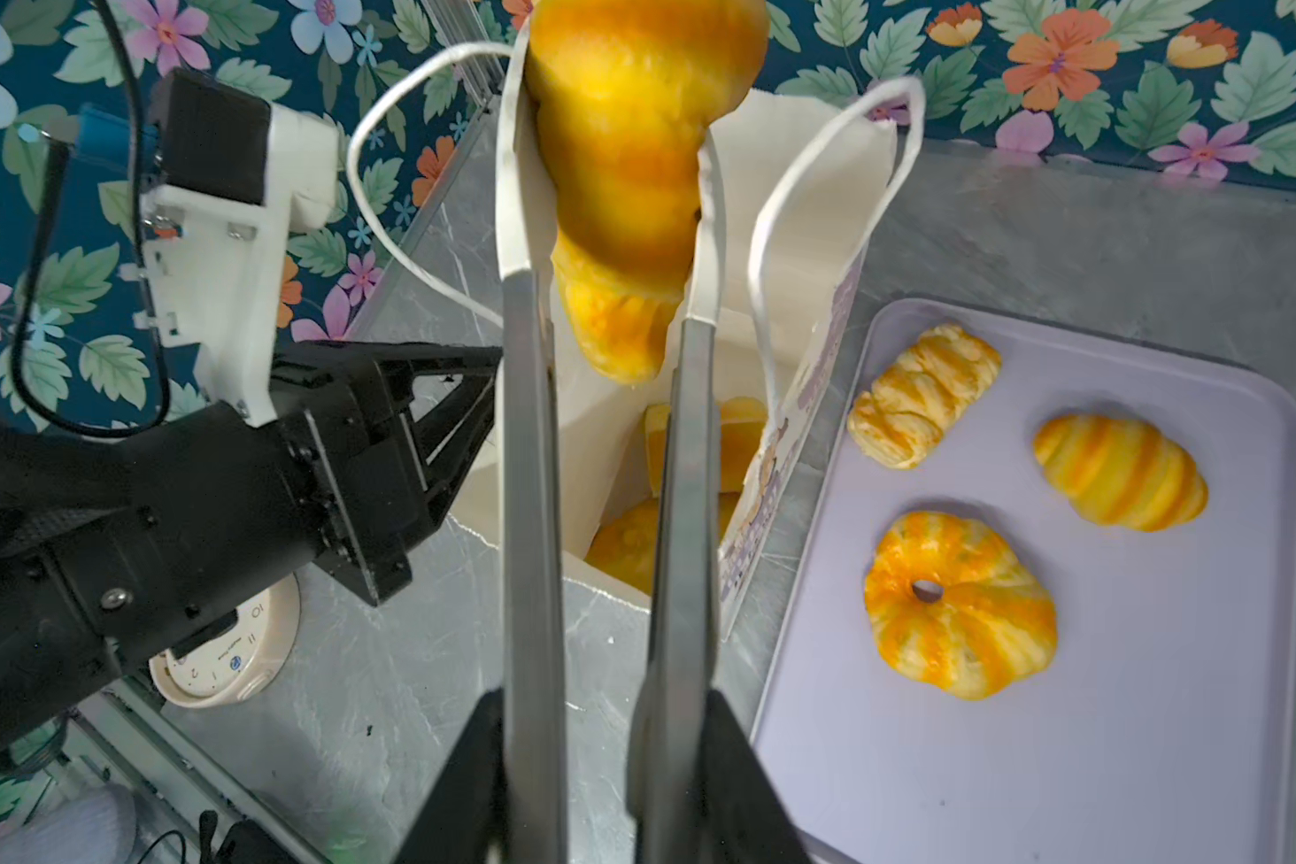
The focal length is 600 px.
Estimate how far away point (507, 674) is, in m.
0.075
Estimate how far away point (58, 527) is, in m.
0.143
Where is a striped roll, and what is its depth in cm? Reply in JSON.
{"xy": [1121, 469], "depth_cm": 37.6}
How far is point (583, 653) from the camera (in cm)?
46.3
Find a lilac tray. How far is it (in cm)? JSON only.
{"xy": [1042, 787], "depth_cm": 36.2}
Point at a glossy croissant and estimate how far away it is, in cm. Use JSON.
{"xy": [638, 97], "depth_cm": 11.1}
